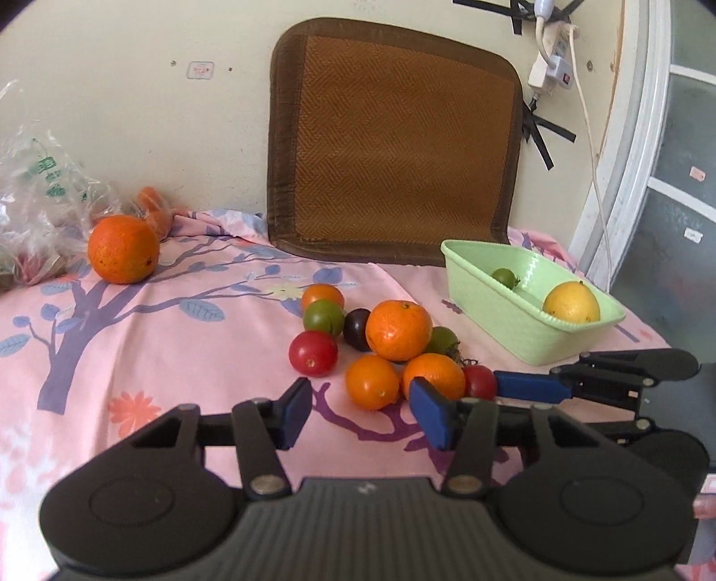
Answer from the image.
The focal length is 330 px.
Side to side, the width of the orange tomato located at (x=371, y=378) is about 1.2 inches.
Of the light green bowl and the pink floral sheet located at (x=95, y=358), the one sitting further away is the light green bowl.
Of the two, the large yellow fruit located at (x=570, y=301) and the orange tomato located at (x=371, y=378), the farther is the large yellow fruit.
